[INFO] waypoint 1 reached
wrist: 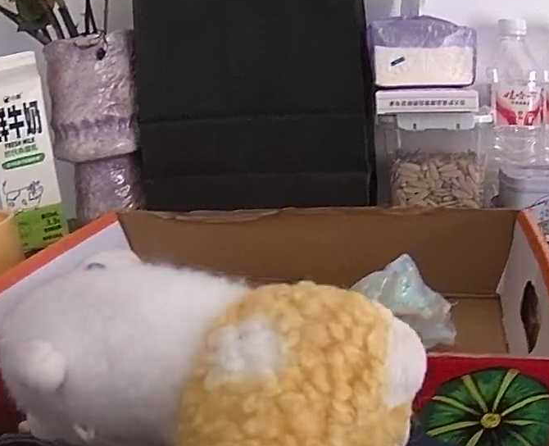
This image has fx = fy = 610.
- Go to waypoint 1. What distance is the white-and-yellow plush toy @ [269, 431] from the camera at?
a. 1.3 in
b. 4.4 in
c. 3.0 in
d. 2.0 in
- b.
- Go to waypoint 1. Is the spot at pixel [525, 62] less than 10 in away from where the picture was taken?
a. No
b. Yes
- a.
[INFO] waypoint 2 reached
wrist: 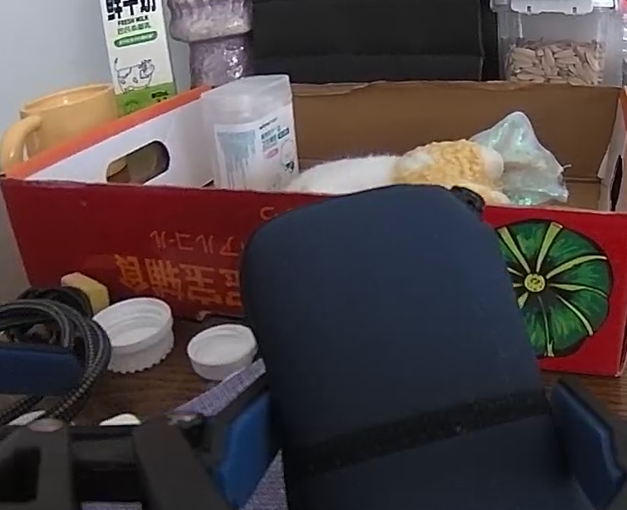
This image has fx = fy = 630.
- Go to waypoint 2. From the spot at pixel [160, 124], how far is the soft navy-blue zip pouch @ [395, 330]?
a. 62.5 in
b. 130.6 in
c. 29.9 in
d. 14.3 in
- d.
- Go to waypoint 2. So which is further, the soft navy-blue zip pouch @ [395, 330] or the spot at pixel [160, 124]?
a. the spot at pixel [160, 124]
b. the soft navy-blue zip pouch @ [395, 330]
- a.
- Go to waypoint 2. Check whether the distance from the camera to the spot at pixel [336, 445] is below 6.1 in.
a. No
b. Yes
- b.
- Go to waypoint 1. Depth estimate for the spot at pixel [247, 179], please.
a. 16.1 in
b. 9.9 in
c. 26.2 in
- c.
